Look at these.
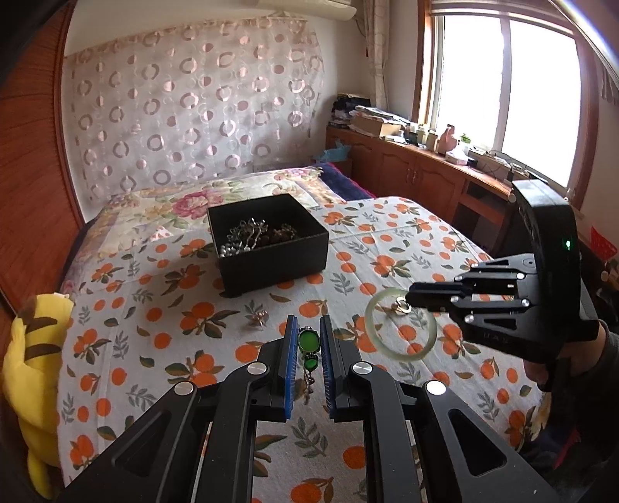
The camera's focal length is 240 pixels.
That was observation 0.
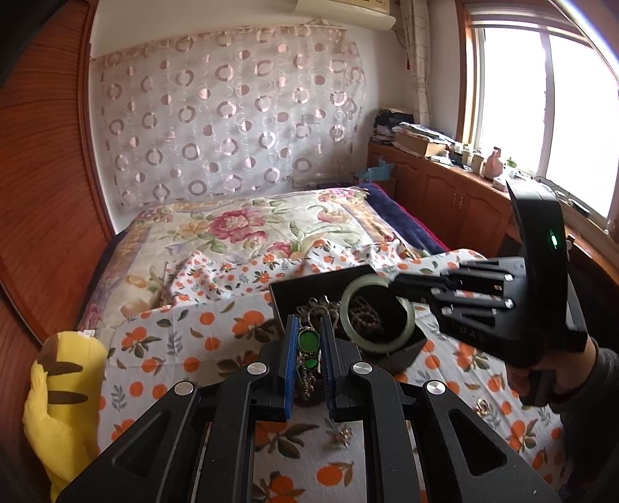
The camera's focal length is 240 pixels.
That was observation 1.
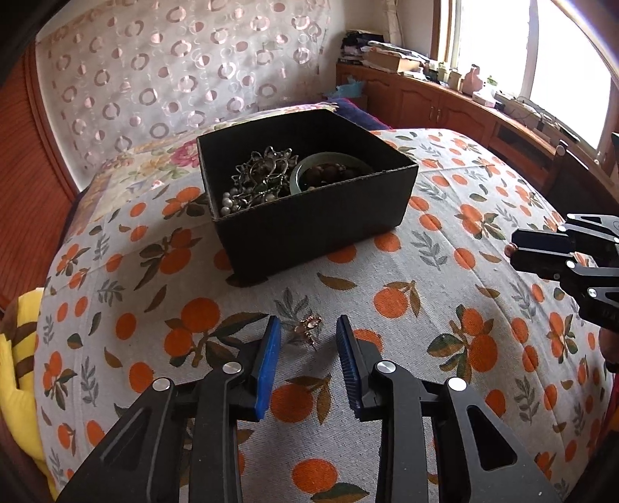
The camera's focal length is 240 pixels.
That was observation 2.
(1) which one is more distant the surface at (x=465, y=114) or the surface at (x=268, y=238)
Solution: The surface at (x=465, y=114)
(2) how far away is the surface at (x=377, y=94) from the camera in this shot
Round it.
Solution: 1.42 meters
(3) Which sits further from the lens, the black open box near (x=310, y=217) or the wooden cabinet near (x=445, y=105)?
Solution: The wooden cabinet
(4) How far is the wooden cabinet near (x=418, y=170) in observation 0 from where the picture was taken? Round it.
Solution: 1.37 meters
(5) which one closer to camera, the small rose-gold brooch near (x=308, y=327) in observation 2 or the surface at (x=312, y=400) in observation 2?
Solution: The surface at (x=312, y=400) in observation 2
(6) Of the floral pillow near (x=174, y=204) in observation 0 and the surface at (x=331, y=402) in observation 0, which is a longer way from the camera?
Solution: The floral pillow near (x=174, y=204) in observation 0
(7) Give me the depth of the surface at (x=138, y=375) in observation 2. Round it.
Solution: 0.11 meters
